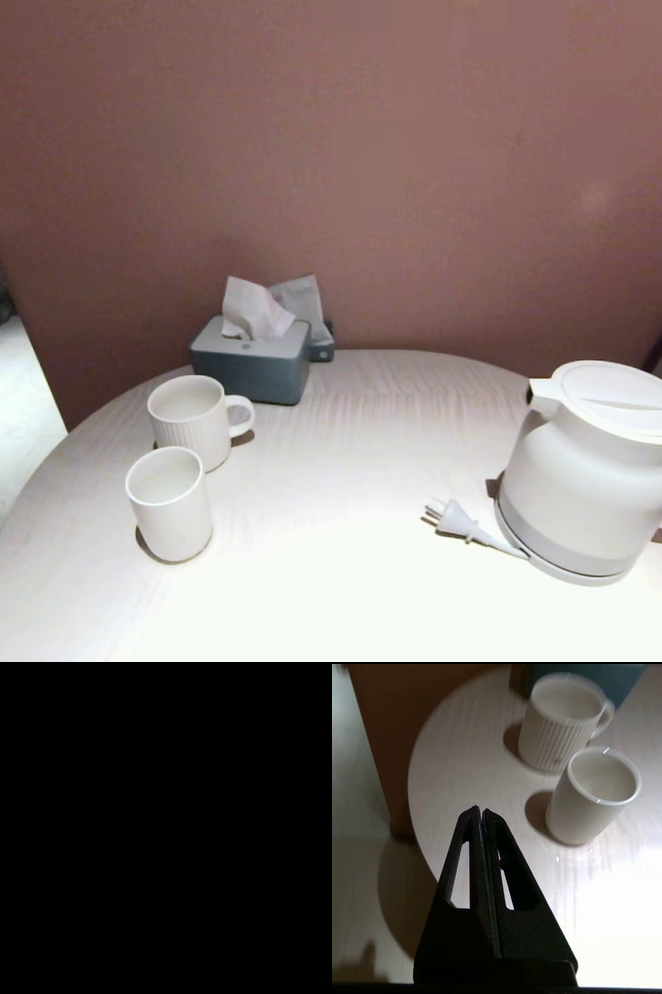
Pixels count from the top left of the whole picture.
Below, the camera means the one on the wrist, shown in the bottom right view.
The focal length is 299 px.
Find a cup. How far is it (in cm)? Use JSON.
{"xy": [591, 797], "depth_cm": 29.5}
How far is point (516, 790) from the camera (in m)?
0.416
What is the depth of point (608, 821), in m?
0.323
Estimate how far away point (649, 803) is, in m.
0.411
